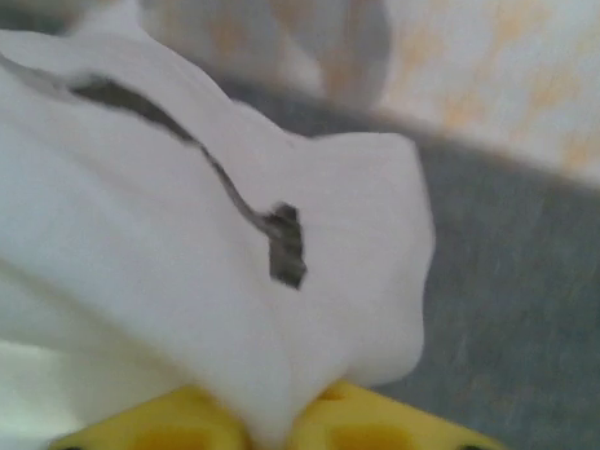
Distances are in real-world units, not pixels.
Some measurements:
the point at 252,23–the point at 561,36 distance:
31.3cm
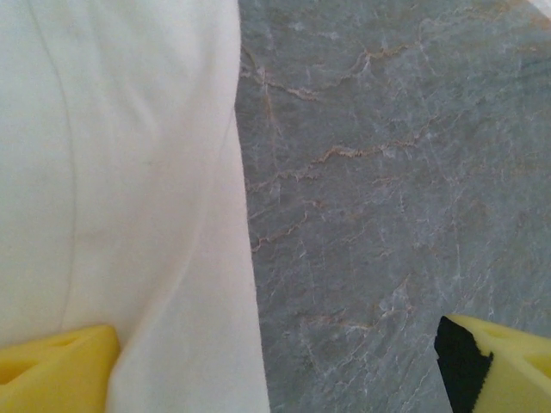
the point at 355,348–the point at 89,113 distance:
15.0cm
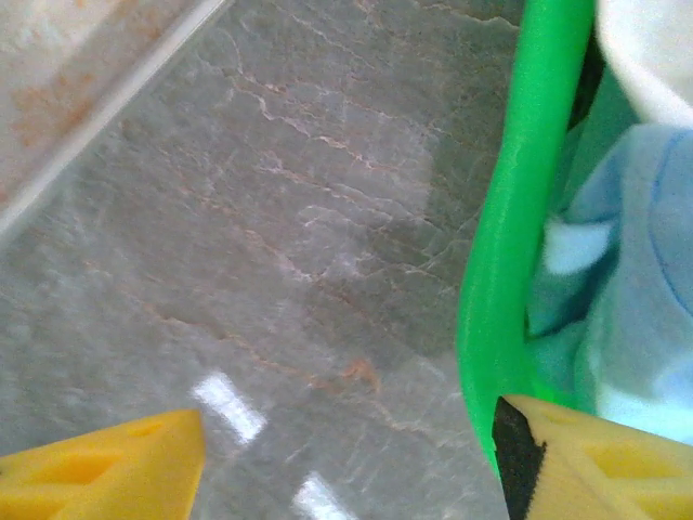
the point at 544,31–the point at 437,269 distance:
10.5cm
